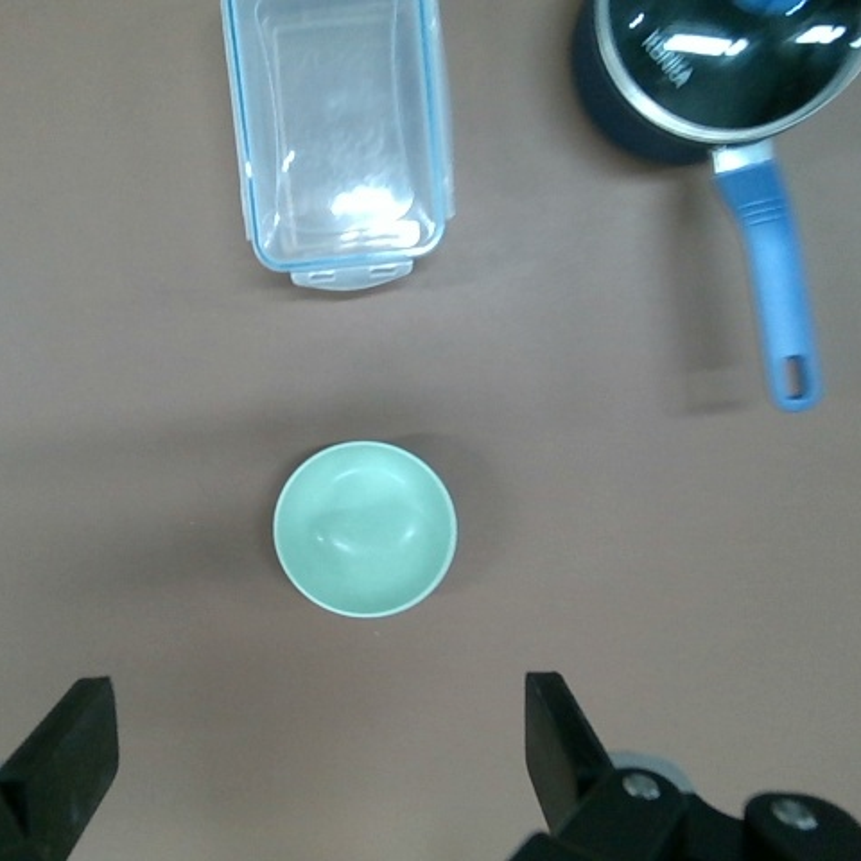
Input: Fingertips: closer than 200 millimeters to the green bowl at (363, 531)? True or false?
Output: false
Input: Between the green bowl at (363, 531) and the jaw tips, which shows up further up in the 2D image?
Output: the green bowl at (363, 531)
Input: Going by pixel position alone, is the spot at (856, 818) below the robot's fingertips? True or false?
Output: true
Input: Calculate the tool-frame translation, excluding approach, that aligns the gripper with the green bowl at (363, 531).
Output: 12 millimeters right / 64 millimeters down
